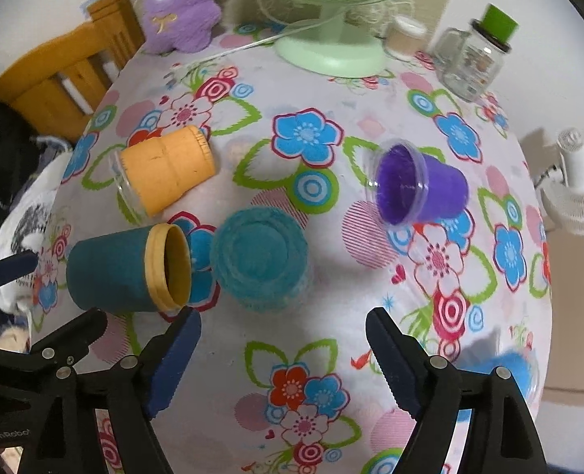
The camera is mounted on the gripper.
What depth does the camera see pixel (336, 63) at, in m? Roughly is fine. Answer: Roughly 0.28 metres
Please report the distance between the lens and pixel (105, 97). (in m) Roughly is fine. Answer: Roughly 0.27 metres
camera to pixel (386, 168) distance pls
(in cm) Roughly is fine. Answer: Roughly 22 centimetres
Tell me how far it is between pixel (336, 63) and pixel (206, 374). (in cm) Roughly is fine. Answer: Roughly 39 centimetres
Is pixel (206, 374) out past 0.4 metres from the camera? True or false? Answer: False
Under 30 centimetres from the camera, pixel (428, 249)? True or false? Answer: True
